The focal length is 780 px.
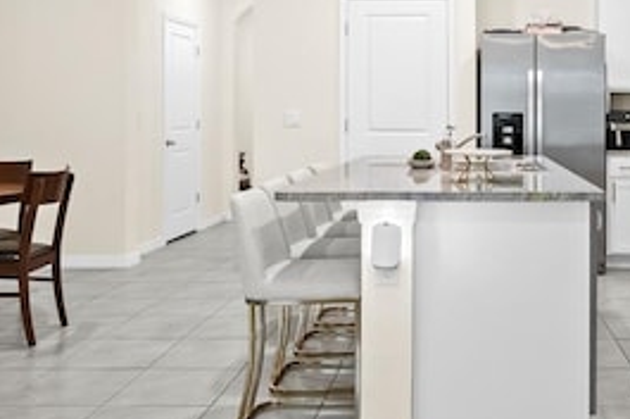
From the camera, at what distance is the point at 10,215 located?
246 inches

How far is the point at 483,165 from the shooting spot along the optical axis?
11.6ft

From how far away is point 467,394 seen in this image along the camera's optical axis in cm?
268

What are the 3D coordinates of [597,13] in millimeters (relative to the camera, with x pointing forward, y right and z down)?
(5598, 2174, -1502)

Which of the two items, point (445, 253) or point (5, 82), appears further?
point (5, 82)

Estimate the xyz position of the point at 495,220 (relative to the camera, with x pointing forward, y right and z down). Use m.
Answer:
(2.58, 0.62, 0.04)

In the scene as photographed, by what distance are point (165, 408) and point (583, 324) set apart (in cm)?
170

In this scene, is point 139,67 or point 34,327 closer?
point 34,327

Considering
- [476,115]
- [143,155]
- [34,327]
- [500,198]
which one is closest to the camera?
[500,198]

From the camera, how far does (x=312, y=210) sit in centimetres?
424

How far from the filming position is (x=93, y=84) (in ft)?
19.9

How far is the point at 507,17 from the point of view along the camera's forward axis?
6001 millimetres

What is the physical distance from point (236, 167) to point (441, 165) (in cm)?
570

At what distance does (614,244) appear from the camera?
5440 mm

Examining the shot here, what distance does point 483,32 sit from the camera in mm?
5595

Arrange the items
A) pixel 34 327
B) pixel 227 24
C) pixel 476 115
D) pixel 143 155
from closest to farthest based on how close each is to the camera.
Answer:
pixel 34 327 → pixel 476 115 → pixel 143 155 → pixel 227 24

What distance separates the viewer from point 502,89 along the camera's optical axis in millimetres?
5281

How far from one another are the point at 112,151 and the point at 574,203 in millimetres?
4302

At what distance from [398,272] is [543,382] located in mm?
622

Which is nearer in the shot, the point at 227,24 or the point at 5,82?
the point at 5,82

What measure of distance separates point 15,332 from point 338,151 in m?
2.38

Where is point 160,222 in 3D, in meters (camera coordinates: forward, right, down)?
(7.13, -1.30, 0.09)

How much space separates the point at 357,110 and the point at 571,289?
3347 mm
